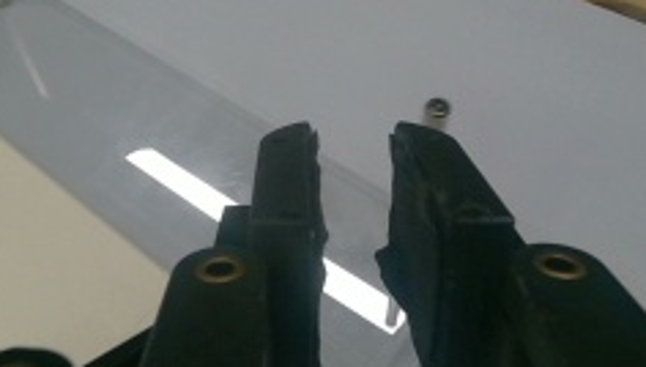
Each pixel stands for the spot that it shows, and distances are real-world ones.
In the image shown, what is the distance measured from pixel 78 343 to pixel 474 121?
0.16m

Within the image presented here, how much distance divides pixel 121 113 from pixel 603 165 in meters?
0.18

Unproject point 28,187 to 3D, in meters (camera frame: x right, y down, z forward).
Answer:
(-0.104, 0.001, 0.207)

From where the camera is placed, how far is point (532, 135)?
0.739ft

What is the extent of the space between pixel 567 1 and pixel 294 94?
13.7cm

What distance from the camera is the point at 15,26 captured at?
0.841 ft

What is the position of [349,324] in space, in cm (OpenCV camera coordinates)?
(0.8, 4.2, 18.3)

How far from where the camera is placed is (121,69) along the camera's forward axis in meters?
0.24

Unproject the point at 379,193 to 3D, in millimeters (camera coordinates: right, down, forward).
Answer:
(19, 3, 209)

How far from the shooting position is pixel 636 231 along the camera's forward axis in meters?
0.20

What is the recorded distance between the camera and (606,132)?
22.6cm

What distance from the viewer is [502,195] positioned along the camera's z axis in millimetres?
210

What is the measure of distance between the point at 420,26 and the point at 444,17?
0.01 metres

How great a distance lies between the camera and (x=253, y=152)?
218 millimetres

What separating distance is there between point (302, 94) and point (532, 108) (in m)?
0.09

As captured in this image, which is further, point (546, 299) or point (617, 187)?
point (617, 187)

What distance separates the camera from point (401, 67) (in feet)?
0.80

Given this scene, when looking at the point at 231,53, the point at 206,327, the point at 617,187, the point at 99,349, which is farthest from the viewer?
the point at 231,53

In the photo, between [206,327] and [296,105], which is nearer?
[206,327]

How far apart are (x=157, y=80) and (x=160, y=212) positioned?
64 mm

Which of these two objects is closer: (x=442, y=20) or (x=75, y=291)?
(x=75, y=291)

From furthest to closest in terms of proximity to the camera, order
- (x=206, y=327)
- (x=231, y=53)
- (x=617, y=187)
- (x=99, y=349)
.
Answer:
(x=231, y=53)
(x=617, y=187)
(x=99, y=349)
(x=206, y=327)

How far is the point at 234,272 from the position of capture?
66mm
